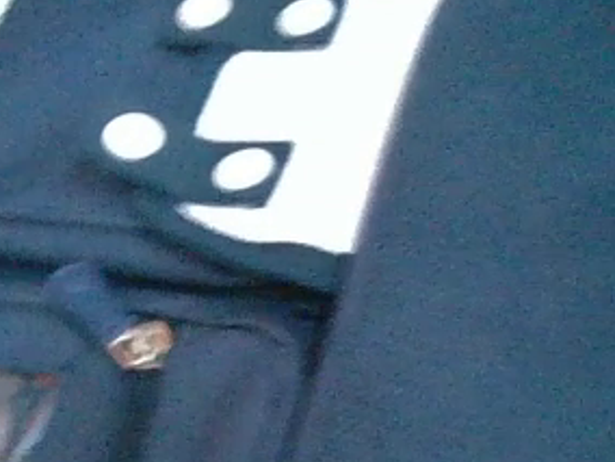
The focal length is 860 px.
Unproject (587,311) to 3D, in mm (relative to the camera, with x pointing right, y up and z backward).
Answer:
(51, -15, -153)

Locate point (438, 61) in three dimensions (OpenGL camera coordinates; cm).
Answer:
(3.2, 4.1, -21.8)

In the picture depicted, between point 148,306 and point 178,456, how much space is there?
0.156ft

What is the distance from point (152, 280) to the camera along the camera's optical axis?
21.4 cm

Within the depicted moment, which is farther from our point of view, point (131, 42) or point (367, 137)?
point (131, 42)

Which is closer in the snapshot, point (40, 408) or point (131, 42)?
point (40, 408)

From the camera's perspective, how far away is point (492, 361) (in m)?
0.153

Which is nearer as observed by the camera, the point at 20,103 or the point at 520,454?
the point at 520,454

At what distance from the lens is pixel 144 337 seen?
198mm

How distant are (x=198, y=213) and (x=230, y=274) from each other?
0.022 metres

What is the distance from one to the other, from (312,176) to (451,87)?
3.9cm

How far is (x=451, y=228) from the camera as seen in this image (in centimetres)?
17.8

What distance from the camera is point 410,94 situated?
213 mm

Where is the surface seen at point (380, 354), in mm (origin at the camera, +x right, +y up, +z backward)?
(14, -24, -165)

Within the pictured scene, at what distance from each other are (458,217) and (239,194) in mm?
63

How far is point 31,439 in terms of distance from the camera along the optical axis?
19.6 cm

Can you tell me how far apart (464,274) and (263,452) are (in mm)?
52

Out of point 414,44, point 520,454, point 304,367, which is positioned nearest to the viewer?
point 520,454

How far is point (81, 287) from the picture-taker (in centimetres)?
21.2

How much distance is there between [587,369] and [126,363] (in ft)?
0.339

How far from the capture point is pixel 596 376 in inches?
5.70

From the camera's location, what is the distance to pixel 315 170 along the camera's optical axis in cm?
21.7

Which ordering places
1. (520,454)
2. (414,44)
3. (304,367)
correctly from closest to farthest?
(520,454) → (304,367) → (414,44)
